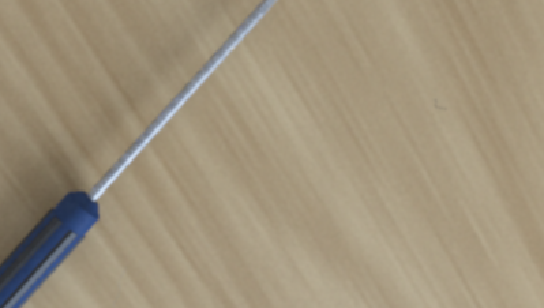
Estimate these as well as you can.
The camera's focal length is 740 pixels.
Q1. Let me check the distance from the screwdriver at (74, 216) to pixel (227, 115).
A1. approximately 2.2 in

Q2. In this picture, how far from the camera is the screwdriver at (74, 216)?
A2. approximately 8.1 in

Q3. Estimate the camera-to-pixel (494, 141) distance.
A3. approximately 9.8 in

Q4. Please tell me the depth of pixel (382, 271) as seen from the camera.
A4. approximately 9.7 in

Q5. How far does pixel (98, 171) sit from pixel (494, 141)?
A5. approximately 4.9 in

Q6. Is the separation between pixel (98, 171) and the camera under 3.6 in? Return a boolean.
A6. false

